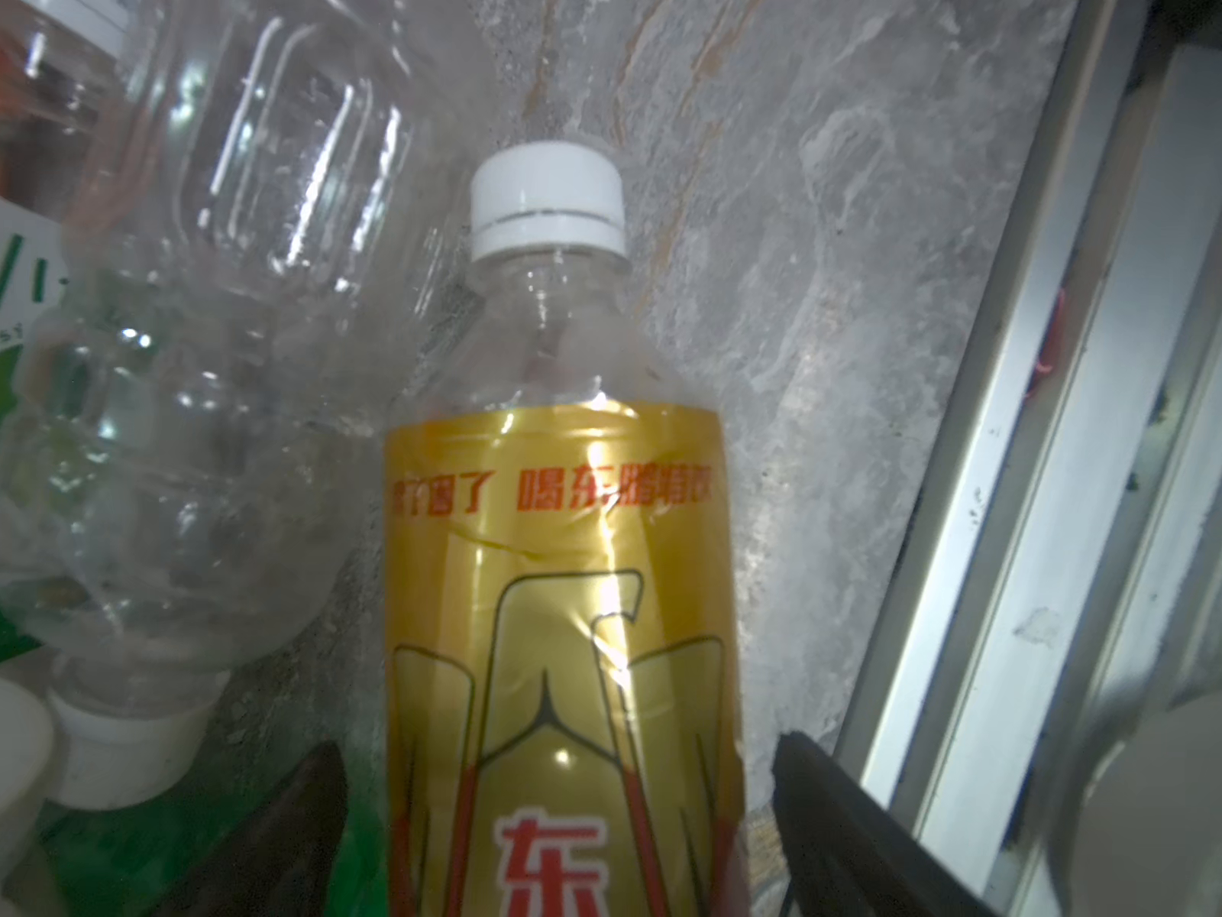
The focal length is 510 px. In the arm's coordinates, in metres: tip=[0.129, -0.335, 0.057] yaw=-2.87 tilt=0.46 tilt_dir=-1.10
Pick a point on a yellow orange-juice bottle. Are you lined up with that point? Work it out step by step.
Yellow orange-juice bottle: pixel (567, 730)
Where the gripper would land: (555, 771)
Offset right in the image ≈ 0.003 m
Offset up in the image ≈ 0.019 m
Image right, in the arm's axes = (cos(yaw), sin(yaw)) = (cos(-2.87), sin(-2.87)) = (-0.963, -0.268)
Image up, in the arm's axes = (-sin(yaw), cos(yaw)) = (0.268, -0.963)
Move = offset right * image right + offset up * image up = 0.003 * (-0.963, -0.268) + 0.019 * (0.268, -0.963) = (0.002, -0.019) m
Target = tip + move = (0.129, -0.335) + (0.002, -0.019) = (0.131, -0.354) m
Distance to move = sqrt(0.002^2 + (-0.019)^2) = 0.019 m
Lined up (within 0.02 m)? 0.019 < 0.02, so yes
